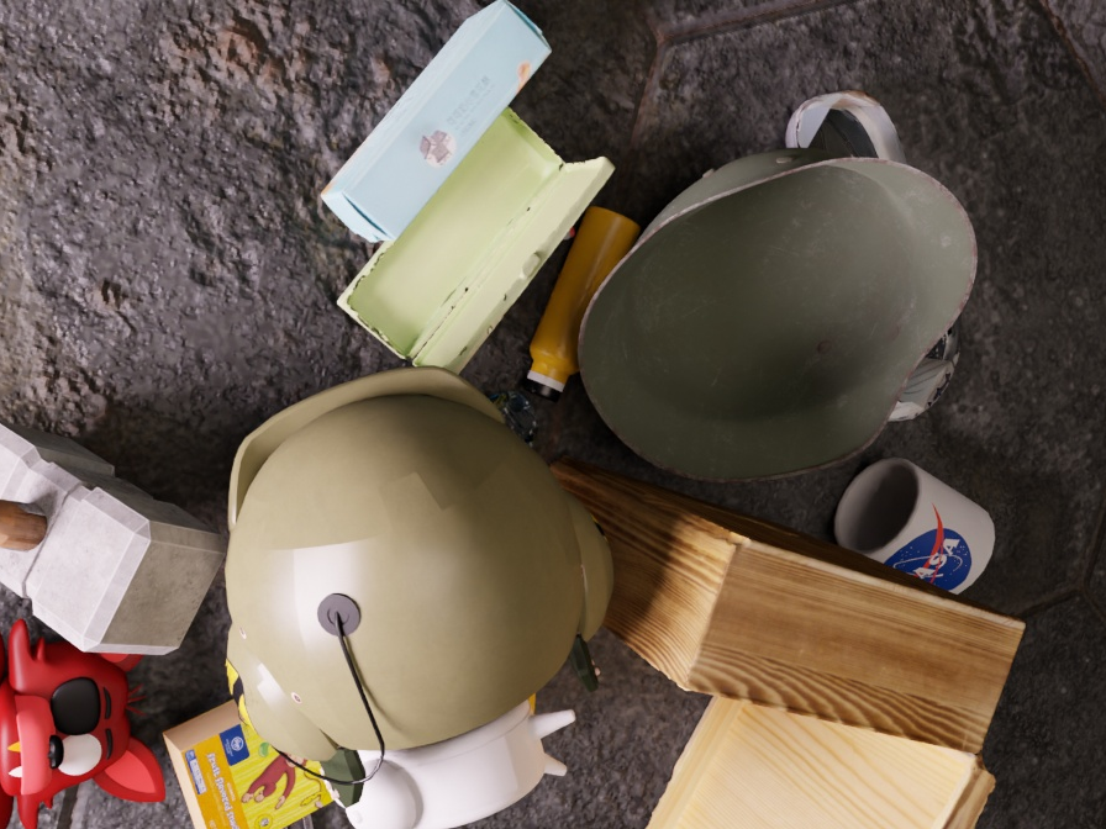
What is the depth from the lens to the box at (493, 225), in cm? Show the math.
Edges: (549, 146), (390, 350)
Physical size parallel to the image plane ≈ 17.8 cm
Size in pixels = √((549 - 390)² + (350 - 146)²) = 259 px
Focal length ≈ 1130 px
Distance = focal length × physical size / size in pixels = 1130 × 17.8 / 259 = 77.7 cm
